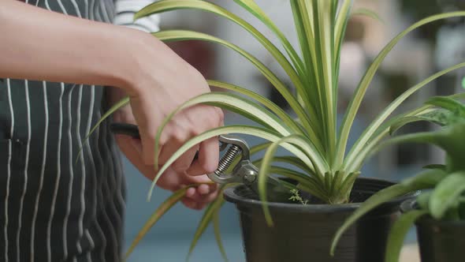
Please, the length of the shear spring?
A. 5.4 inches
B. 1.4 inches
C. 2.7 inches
B. 1.4 inches

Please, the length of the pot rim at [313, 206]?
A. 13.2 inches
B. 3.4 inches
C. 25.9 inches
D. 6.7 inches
D. 6.7 inches

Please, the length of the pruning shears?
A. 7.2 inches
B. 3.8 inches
A. 7.2 inches

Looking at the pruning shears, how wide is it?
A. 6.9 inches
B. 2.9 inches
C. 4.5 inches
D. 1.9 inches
D. 1.9 inches

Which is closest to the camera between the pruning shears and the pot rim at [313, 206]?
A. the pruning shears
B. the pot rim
B. the pot rim

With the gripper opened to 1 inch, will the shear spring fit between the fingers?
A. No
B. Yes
B. Yes

